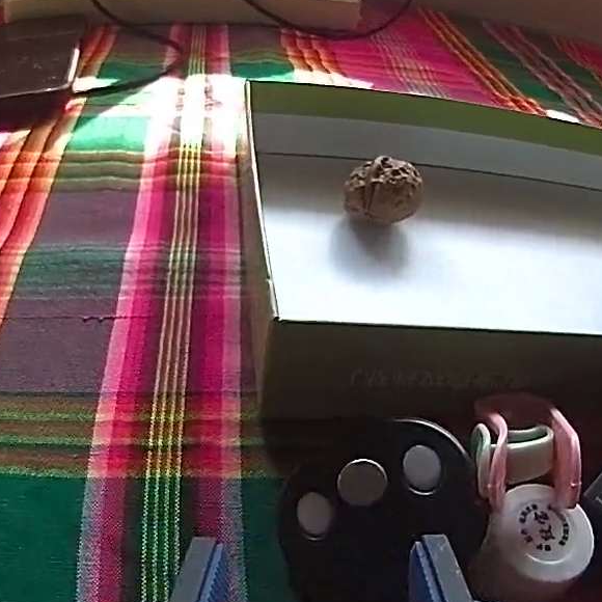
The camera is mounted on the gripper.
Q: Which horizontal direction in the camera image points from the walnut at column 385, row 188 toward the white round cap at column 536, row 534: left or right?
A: right
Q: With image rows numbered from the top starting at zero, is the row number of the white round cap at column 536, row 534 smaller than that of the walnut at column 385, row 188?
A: no
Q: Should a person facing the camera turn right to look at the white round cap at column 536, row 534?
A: no
